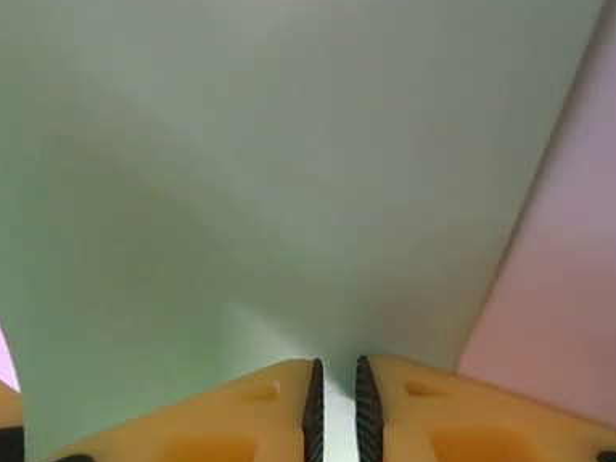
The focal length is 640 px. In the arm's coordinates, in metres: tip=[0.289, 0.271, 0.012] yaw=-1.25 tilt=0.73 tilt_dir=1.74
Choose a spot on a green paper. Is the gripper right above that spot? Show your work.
Green paper: pixel (290, 4)
Spot straight below the gripper: (352, 383)
Error right in the picture ≈ -0.008 m
Error up in the picture ≈ 0.054 m
Picture right, in the arm's axes = (cos(yaw), sin(yaw)) = (cos(-1.25), sin(-1.25)) = (0.315, -0.949)
Picture up, in the arm's axes = (-sin(yaw), cos(yaw)) = (0.949, 0.315)
Move = error right * picture right + error up * picture up = -0.008 * (0.315, -0.949) + 0.054 * (0.949, 0.315) = (0.049, 0.025) m
Goal = tip + move = (0.289, 0.271) + (0.049, 0.025) = (0.338, 0.296) m
Length of the move = sqrt(0.049^2 + 0.025^2) = 0.055 m
Lined up (within 0.02 m)? 0.055 >= 0.02, so no
